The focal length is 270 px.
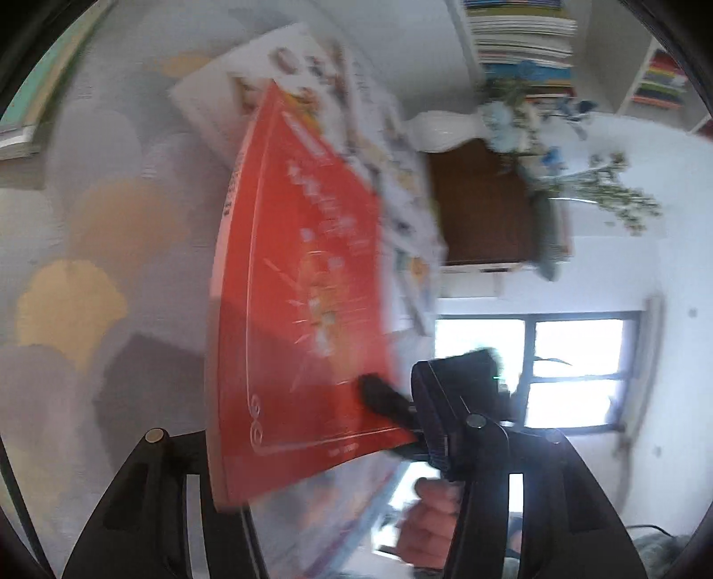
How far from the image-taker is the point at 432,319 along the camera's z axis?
0.454 m

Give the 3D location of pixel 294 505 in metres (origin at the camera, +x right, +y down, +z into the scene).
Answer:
(-0.045, 0.158, 0.160)

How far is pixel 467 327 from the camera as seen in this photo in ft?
6.241

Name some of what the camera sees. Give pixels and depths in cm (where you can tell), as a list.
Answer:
- white vase [446, 129]: 43.0 cm
- brown cabinet [486, 209]: 54.2 cm
- red book [308, 312]
- green book [31, 103]

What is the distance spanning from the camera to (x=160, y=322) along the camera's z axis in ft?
0.323

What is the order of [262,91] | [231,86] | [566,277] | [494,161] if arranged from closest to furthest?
1. [231,86]
2. [262,91]
3. [494,161]
4. [566,277]

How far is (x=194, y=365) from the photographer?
11.3 cm

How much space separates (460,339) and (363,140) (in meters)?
1.919

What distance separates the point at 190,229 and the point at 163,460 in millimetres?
101

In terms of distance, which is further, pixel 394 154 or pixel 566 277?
pixel 566 277

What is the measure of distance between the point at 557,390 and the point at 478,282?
1.155 metres

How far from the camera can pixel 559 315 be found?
5.052ft

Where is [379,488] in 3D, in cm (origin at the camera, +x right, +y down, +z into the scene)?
(3.3, 24.7, 29.2)

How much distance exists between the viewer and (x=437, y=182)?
588 mm

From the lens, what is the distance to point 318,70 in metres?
0.205

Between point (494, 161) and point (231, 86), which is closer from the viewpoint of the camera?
point (231, 86)

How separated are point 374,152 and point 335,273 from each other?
17.7 cm

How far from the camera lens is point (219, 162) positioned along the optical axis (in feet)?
0.404
